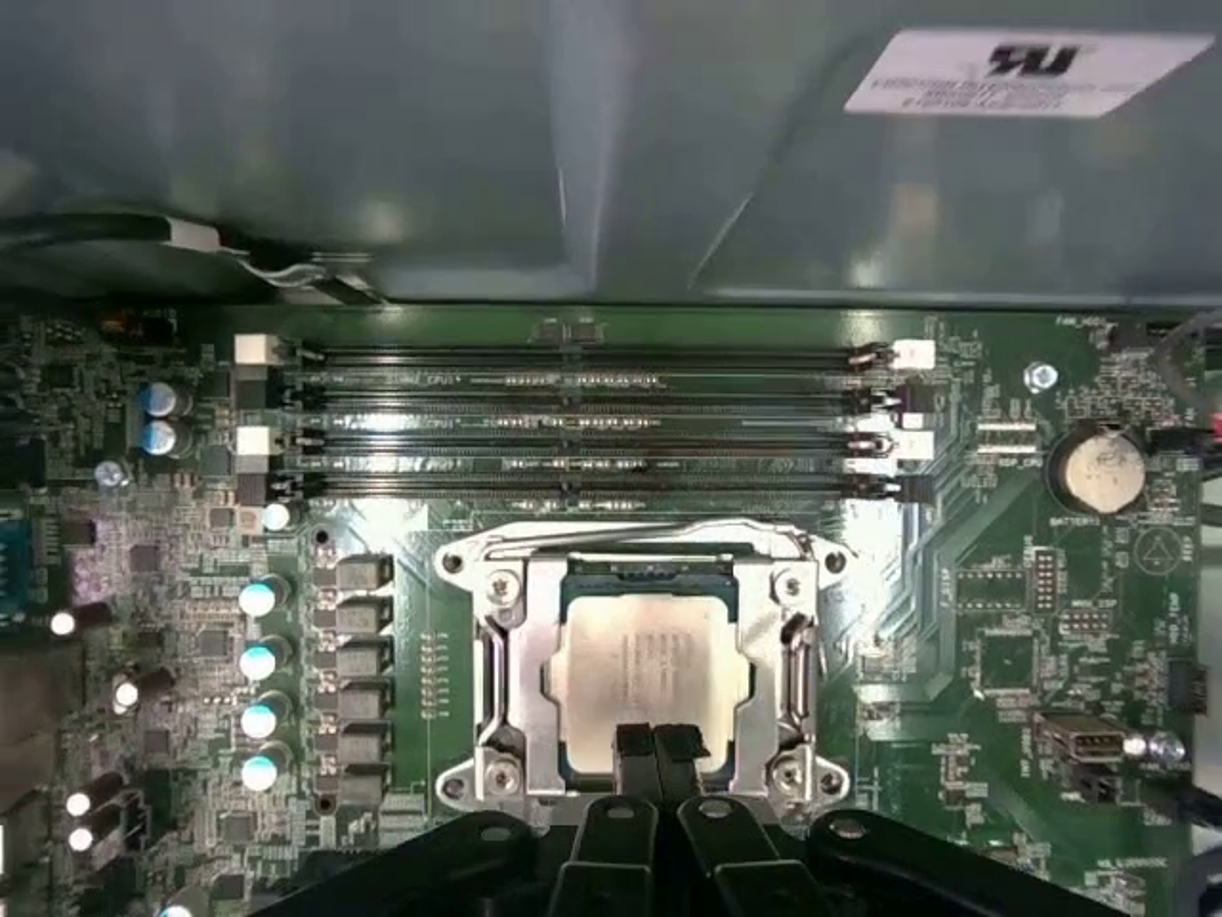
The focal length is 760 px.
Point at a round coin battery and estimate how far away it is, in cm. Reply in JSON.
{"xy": [1093, 465], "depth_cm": 18.5}
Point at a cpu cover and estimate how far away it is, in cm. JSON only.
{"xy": [516, 660], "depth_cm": 18.1}
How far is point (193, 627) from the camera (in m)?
0.183
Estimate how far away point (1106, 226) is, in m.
0.127
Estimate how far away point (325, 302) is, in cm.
18.1
